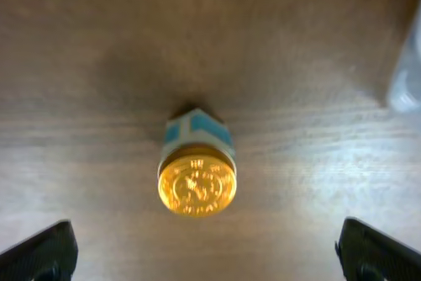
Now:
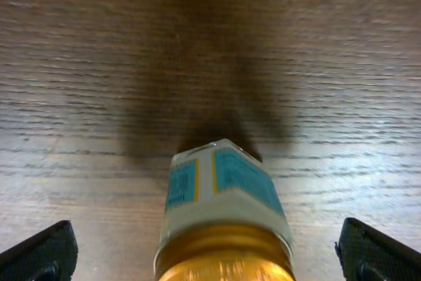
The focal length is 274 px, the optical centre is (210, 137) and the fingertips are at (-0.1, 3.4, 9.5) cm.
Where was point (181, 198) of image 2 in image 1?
[171, 140]
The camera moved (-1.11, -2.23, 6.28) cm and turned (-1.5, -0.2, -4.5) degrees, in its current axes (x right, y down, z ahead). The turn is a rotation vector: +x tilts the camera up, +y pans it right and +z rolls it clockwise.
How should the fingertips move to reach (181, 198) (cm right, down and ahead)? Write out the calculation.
Match in image 1: (171, 140)
Lens distortion: small
Without the rotation = (171, 140) rotated by (1.5, 0.2, 4.5) degrees = (172, 130)
Parallax in y = 130 - 198 = -68 px
Pixels from centre = 130 - 137 = -7 px
Depth = (focal length * move down - pixels from centre * move ahead) / parallax = (274 * (-2.23) - (-7) * 6.28) / (-68) = (-611.02 - (-43.96)) / (-68) = -567.06 / (-68) = 8.3 cm
Right of the camera = (x - centre x) * depth / focal length = (181 - 210) * 8.3 / 274 = -0.9 cm
Down from the camera = (y - centre y) * depth / focal length = (198 - 137) * 8.3 / 274 = 1.8 cm
From the fingertips = (right, down, depth) - fingertips = (-0.9, 1.8, 8.3) - (-0.1, 3.4, 9.5) = (-0.8, -1.6, -1.2) cm
Would closing now pinch that exact spot? no
